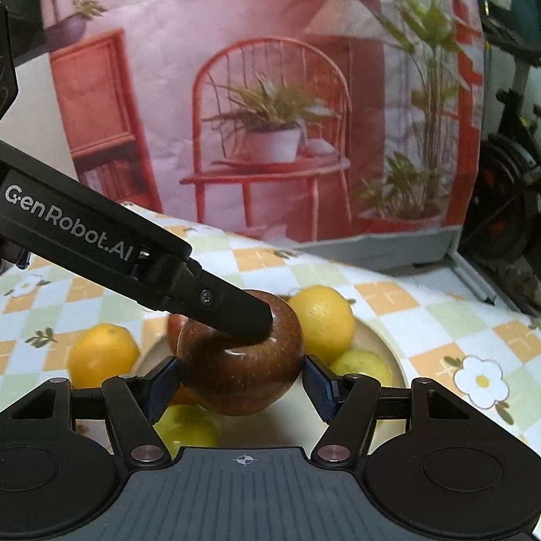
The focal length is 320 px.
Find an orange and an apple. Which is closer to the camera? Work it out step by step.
Orange: at (104, 355), depth ≈ 21.0 cm
Apple: at (243, 372), depth ≈ 11.8 cm
Depths: 11.8 < 21.0
Closer to the camera: apple
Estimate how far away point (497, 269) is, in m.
0.93
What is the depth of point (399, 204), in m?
0.88
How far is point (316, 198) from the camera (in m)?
0.85
